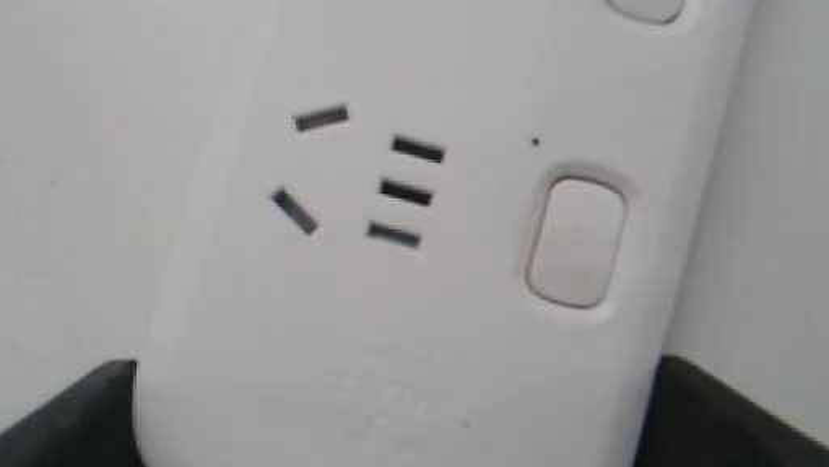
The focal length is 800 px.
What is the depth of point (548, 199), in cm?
11.2
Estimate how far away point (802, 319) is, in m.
0.143
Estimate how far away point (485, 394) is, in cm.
10.9
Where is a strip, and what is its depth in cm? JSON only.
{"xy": [420, 371], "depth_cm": 10.8}
